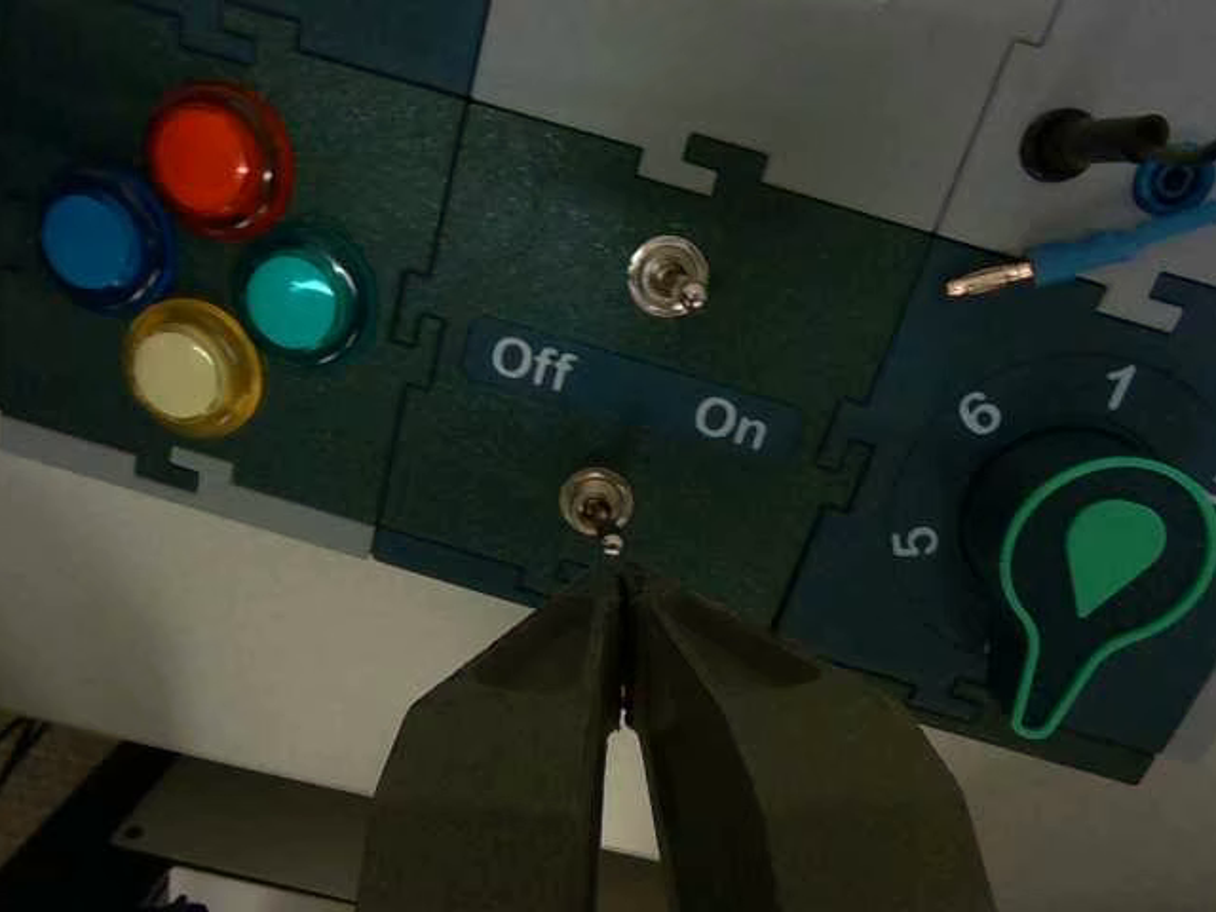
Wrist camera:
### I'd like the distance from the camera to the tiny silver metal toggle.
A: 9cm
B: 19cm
B: 19cm

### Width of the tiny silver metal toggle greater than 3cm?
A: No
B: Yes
A: No

